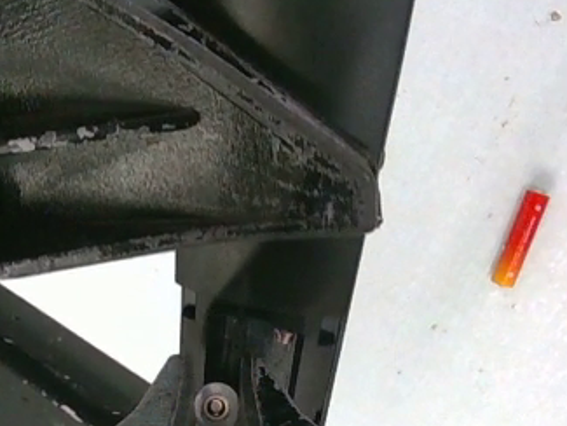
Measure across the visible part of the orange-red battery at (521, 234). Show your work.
True size ≈ 4.3 cm
Opposite edges: (501, 286), (539, 192)
Size in the image = √((539 − 501)² + (286 − 192)²) = 101 px
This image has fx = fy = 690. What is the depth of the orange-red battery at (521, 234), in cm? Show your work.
Distance from the camera = focal length × true size ÷ size in the image = 690 × 4.3 ÷ 101 = 29.4 cm
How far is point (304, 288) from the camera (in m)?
0.143
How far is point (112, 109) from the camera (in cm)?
12.1
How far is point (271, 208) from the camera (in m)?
0.125
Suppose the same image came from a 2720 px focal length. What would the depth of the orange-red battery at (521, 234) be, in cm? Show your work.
Distance from the camera = focal length × true size ÷ size in the image = 2720 × 4.3 ÷ 101 = 115.8 cm
